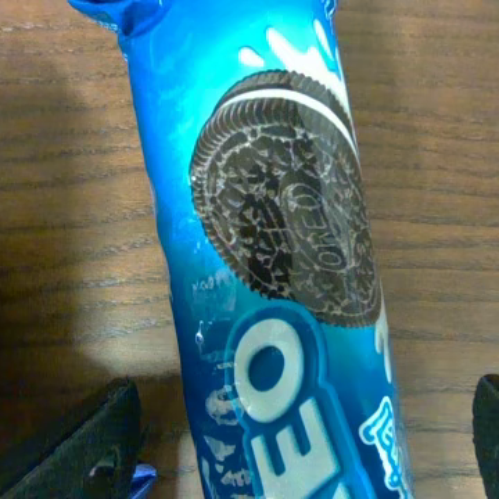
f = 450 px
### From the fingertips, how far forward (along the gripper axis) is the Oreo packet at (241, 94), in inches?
Roughly 0.2in

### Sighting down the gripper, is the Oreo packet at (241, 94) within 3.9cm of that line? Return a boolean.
False

